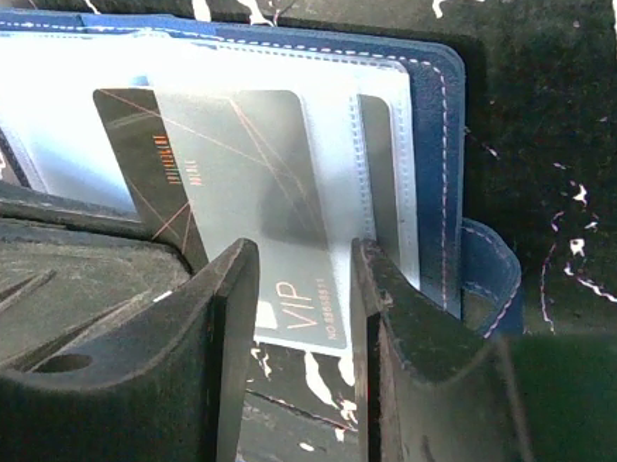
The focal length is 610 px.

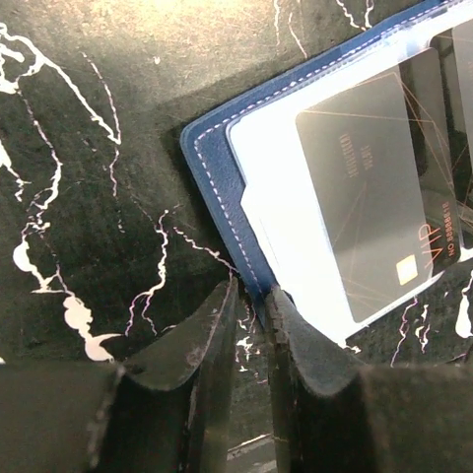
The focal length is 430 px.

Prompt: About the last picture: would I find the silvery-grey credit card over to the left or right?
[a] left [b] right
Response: [b] right

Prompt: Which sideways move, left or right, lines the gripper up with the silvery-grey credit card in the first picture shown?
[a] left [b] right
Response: [a] left

